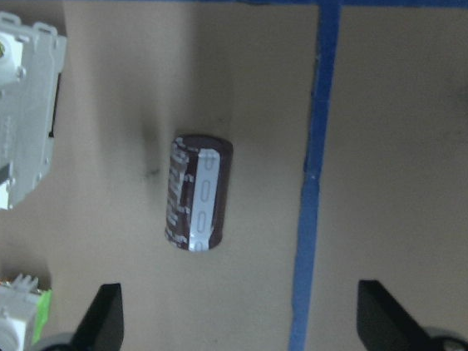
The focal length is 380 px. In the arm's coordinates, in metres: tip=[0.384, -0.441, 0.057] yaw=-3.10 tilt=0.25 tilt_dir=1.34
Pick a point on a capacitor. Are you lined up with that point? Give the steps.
Capacitor: pixel (201, 159)
Spot straight below the gripper: (236, 221)
Error right in the picture ≈ -0.017 m
Error up in the picture ≈ 0.048 m
Picture right, in the arm's axes = (cos(yaw), sin(yaw)) = (cos(-3.10), sin(-3.10)) = (-0.999, -0.042)
Picture up, in the arm's axes = (-sin(yaw), cos(yaw)) = (0.042, -0.999)
Move = error right × picture right + error up × picture up = -0.017 × (-0.999, -0.042) + 0.048 × (0.042, -0.999) = (0.019, -0.047) m
Goal = tip + move = (0.384, -0.441) + (0.019, -0.047) = (0.403, -0.488) m
Distance to move = √(0.019² + (-0.047)²) = 0.051 m
Lined up (within 0.02 m)? 0.051 ≥ 0.02, so no
